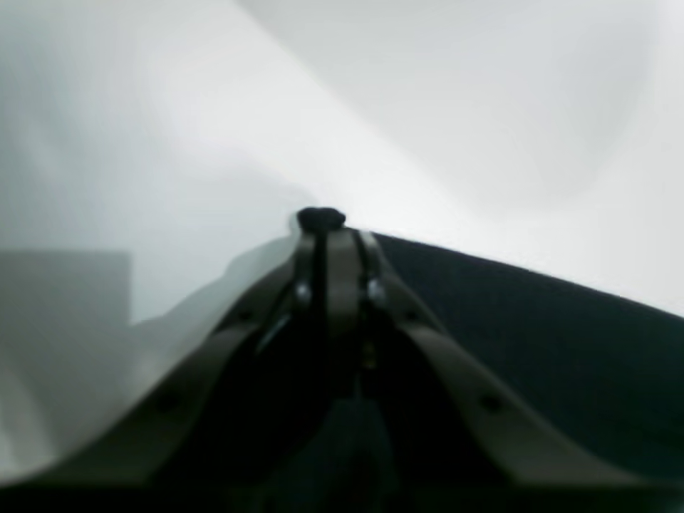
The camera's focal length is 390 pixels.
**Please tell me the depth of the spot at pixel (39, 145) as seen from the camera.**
approximately 125 millimeters

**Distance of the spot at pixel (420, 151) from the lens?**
approximately 143 millimeters

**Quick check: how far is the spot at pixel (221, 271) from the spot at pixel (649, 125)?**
approximately 175 millimeters

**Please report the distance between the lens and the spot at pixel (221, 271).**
approximately 131 millimeters

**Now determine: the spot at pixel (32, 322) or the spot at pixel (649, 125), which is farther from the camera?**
the spot at pixel (649, 125)

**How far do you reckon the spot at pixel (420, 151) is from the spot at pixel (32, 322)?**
approximately 144 millimeters

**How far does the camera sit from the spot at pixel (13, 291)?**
approximately 121 millimeters

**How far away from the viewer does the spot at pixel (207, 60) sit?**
approximately 134 millimeters

